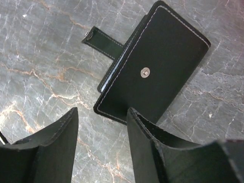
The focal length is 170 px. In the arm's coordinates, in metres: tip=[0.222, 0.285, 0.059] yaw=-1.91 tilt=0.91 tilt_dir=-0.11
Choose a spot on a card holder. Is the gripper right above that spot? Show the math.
Card holder: at (153, 72)
Where the gripper would land: (102, 110)
Gap right in the image ≈ 0.044 m
Gap up in the image ≈ 0.034 m
Image right, in the arm's axes = (cos(yaw), sin(yaw)) = (cos(-1.91), sin(-1.91)) = (-0.333, -0.943)
Image up, in the arm's axes = (-sin(yaw), cos(yaw)) = (0.943, -0.333)
Move = gap right * image right + gap up * image up = 0.044 * (-0.333, -0.943) + 0.034 * (0.943, -0.333) = (0.017, -0.053) m
Goal = tip + move = (0.222, 0.285) + (0.017, -0.053) = (0.239, 0.232) m
Length of the move = sqrt(0.017^2 + (-0.053)^2) = 0.056 m
Lined up (within 0.02 m)? 0.056 >= 0.02, so no
